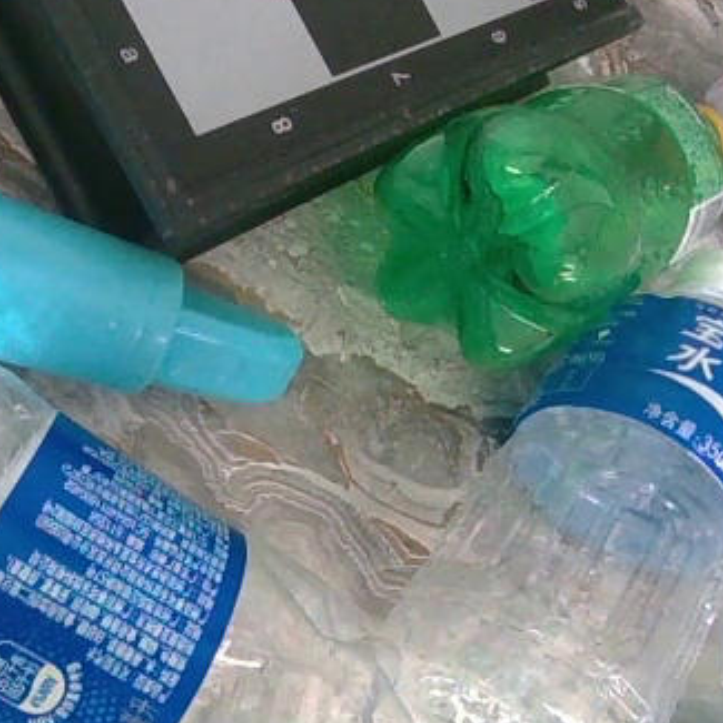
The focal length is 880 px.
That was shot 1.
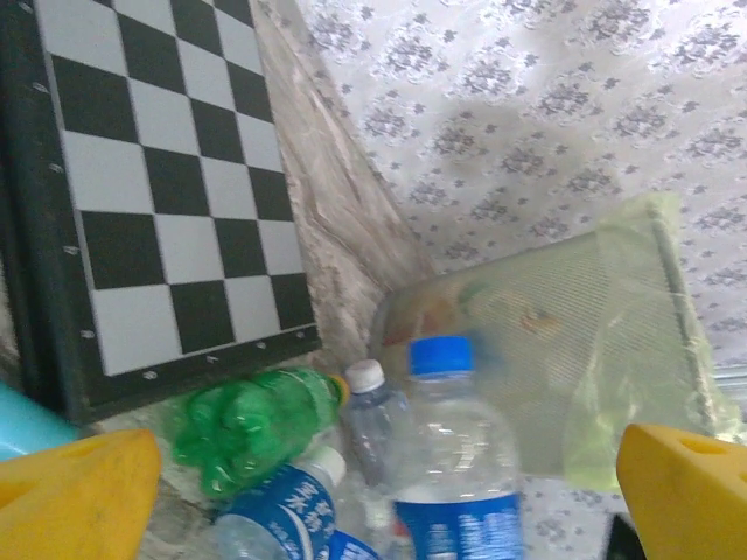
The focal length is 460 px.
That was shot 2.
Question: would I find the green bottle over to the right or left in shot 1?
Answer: right

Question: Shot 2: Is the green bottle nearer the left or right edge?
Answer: left

